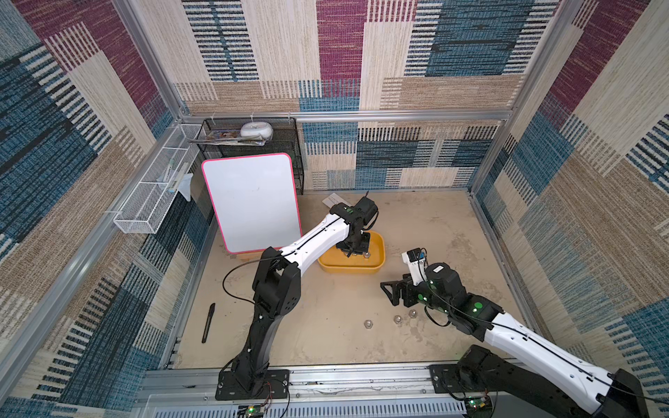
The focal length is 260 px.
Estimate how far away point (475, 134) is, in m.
1.055
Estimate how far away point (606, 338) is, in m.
0.661
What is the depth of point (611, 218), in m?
0.639
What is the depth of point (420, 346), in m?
0.817
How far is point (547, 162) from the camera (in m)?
0.827
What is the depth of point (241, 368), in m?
0.639
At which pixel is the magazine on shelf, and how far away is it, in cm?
(224, 136), 93.4 cm
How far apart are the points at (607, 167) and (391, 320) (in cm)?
70.0
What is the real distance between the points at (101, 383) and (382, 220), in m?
0.978
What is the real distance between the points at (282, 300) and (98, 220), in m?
0.491
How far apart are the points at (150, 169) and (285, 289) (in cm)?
57.0
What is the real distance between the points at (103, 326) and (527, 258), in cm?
127.9
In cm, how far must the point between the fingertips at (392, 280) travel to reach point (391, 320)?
16.1
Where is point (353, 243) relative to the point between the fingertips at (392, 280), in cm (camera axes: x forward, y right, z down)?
-2.2, -11.8, -11.4
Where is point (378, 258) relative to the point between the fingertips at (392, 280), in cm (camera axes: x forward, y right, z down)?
20.8, -0.7, -3.3
